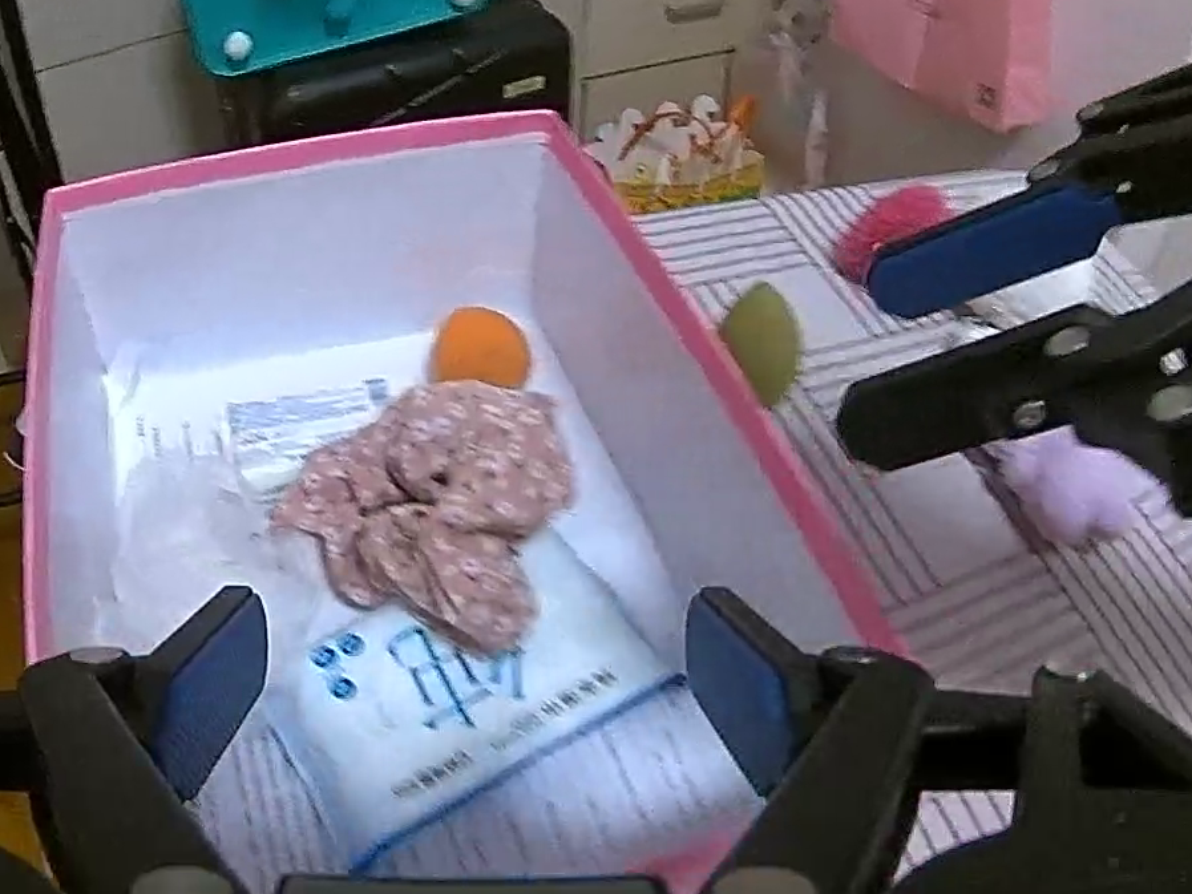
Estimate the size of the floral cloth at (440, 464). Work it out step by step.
Actual size ~ 7.4 cm
Endpoints: (391, 601), (471, 382)
Size in pixels = sqrt((471 - 391)**2 + (601 - 382)**2) = 233 px
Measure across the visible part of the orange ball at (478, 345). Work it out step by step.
Actual size ~ 3.9 cm
Endpoints: (434, 342), (531, 349)
Size in pixels = sqrt((531 - 434)**2 + (349 - 342)**2) = 97 px
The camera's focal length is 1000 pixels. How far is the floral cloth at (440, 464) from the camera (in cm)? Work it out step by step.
Distance from the camera = focal length * actual size / size in pixels = 1000 * 7.4 / 233 = 31.8 cm
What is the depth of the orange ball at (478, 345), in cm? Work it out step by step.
Distance from the camera = focal length * actual size / size in pixels = 1000 * 3.9 / 97 = 40.2 cm
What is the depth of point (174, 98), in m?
1.05
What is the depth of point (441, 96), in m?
0.94
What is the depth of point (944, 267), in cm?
19.3
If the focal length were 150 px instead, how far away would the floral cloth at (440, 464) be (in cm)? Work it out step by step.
Distance from the camera = focal length * actual size / size in pixels = 150 * 7.4 / 233 = 4.8 cm
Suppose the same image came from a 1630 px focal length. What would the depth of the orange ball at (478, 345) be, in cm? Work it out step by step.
Distance from the camera = focal length * actual size / size in pixels = 1630 * 3.9 / 97 = 65.5 cm
